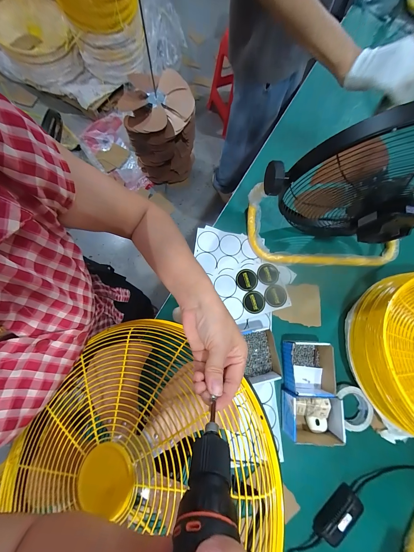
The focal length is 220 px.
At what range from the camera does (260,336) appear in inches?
24.14

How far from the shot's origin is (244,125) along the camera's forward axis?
3.346ft

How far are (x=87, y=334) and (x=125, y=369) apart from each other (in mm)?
142

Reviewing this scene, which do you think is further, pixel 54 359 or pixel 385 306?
pixel 385 306

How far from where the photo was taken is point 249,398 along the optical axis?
316 millimetres

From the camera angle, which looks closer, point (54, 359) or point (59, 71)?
point (54, 359)

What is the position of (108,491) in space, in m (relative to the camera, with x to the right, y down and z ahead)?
(-0.127, 0.276, 0.282)

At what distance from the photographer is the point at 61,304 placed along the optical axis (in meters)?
0.247

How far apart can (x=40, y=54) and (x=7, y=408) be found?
2.080 metres

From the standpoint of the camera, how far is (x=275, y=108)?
0.847 meters

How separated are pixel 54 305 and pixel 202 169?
1.645m

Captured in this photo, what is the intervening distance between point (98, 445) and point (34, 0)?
2.309 m

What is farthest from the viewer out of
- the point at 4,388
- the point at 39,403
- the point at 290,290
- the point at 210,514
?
the point at 290,290

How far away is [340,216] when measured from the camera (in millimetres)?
516

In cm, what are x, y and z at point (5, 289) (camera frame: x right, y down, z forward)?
(-18.2, 1.2, 19.8)

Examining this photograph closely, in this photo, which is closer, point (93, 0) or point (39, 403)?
point (39, 403)

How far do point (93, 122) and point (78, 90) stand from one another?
181mm

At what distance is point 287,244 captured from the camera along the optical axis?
0.711 meters

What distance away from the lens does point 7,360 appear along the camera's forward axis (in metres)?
0.223

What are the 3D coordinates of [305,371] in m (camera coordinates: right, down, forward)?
(0.277, 0.267, 0.617)

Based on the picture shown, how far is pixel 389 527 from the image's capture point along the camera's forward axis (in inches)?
22.38

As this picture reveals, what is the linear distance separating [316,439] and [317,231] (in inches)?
23.13

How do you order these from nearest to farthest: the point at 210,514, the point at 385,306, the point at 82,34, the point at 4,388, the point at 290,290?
the point at 210,514 → the point at 4,388 → the point at 385,306 → the point at 290,290 → the point at 82,34
